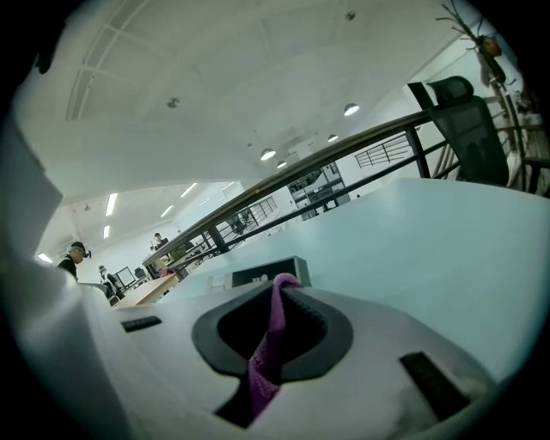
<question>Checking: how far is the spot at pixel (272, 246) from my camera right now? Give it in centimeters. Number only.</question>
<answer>51.3</answer>
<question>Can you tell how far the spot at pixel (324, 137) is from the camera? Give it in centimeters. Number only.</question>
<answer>509.7</answer>
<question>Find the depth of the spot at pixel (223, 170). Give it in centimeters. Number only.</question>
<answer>385.5</answer>
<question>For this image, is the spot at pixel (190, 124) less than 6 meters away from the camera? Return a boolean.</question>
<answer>True</answer>
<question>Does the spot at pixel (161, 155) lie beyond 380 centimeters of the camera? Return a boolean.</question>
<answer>False</answer>
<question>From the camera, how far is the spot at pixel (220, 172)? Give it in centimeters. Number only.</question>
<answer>371.5</answer>
